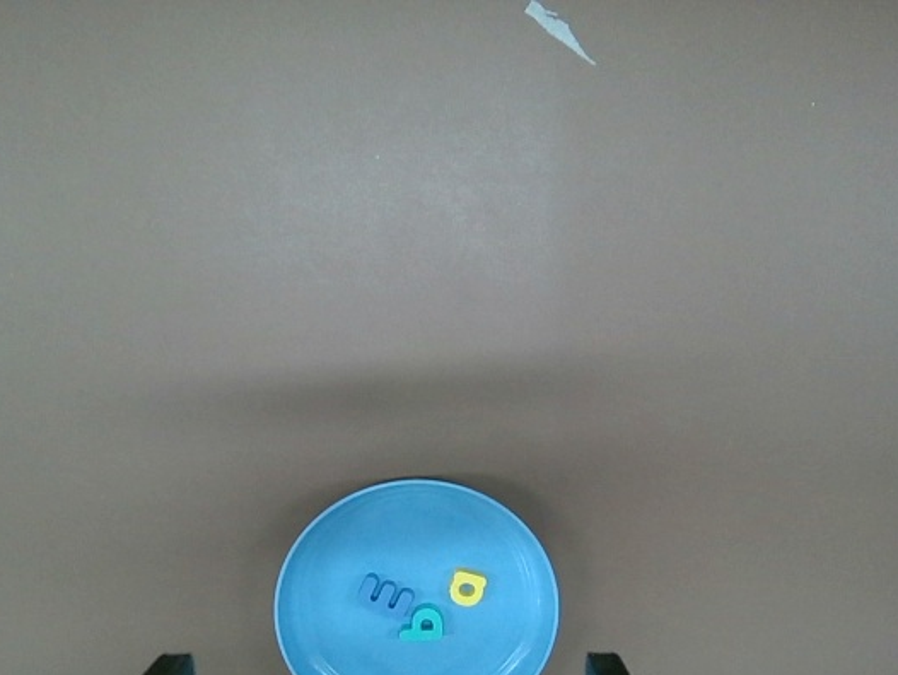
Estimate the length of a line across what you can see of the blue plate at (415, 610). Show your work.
True size ≈ 19.7 cm
Opposite edges: (275, 610), (557, 610)
Size in the image = 557 - 275 = 282 px
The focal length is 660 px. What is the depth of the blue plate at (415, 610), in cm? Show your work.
Depth = focal length * true size / size in the image = 660 * 19.7 / 282 = 46.1 cm
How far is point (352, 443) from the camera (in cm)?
46.0
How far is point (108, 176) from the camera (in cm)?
42.0
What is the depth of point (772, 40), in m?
0.42
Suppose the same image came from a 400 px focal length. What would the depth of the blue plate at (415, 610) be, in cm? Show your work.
Depth = focal length * true size / size in the image = 400 * 19.7 / 282 = 27.9 cm
